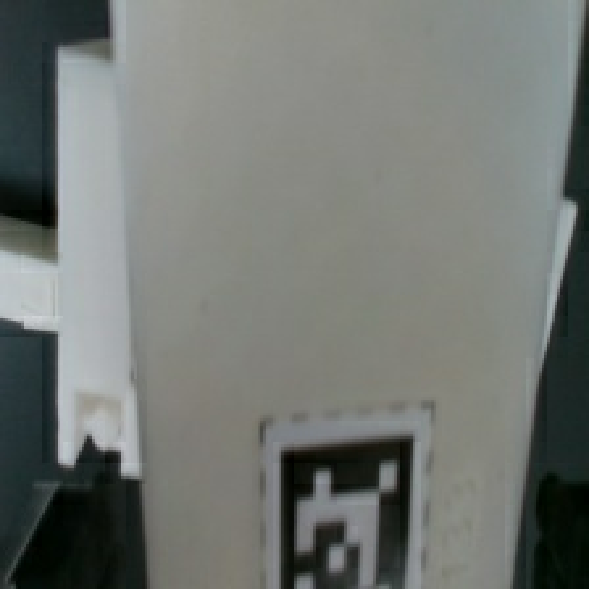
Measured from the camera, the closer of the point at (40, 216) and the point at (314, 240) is the point at (314, 240).
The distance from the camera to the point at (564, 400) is 26.3 centimetres.
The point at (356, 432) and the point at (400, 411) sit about 0.8 centimetres from each other.
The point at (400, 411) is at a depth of 7.0 centimetres.
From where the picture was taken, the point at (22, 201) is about 22.6 centimetres away.
